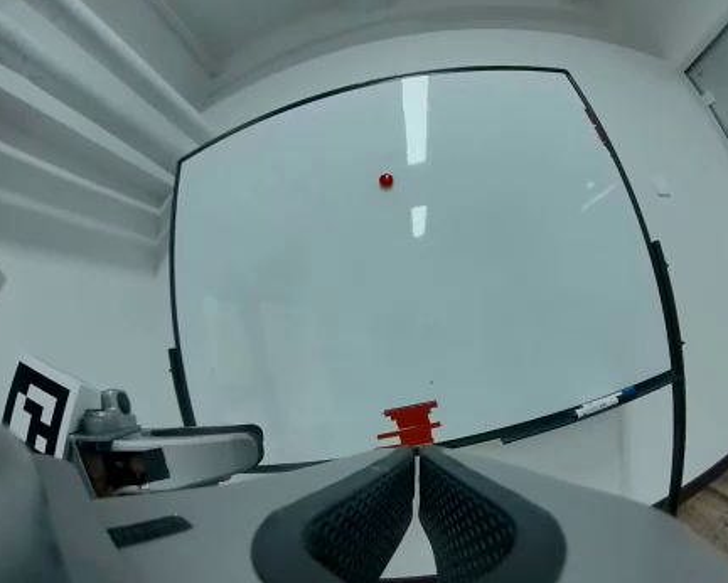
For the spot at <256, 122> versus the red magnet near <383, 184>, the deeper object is the spot at <256, 122>.
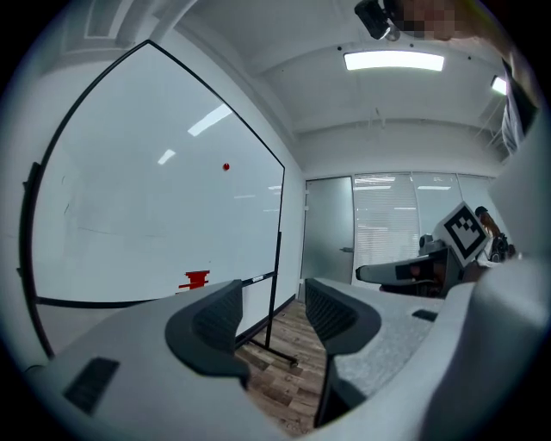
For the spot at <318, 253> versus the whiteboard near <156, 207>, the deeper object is the spot at <318, 253>.
